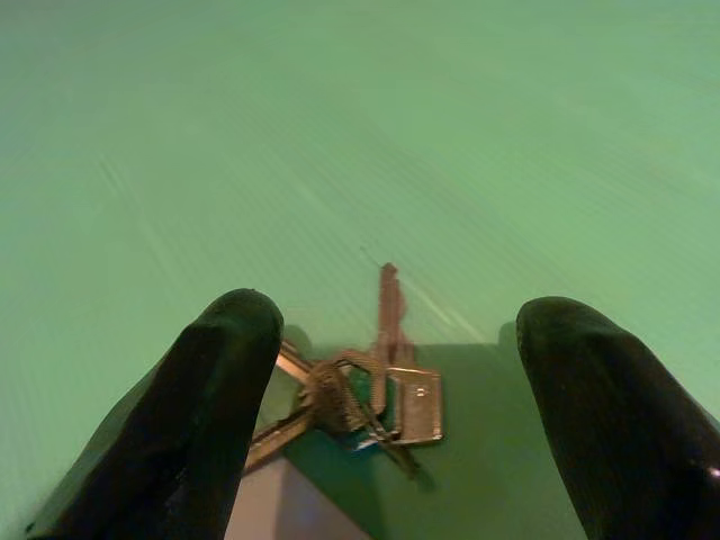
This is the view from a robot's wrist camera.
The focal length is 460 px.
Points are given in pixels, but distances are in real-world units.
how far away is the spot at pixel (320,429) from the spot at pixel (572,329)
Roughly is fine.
Around 6 cm.

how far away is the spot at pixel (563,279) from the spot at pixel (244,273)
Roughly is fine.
Around 9 cm.

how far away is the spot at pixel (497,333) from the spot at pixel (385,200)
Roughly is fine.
Around 5 cm.

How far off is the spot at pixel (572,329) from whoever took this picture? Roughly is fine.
Maybe 8 cm.

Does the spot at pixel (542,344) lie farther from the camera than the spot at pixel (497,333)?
No

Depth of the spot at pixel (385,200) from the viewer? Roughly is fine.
I'd say 14 cm.

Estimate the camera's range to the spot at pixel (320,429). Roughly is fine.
Depth: 11 cm.

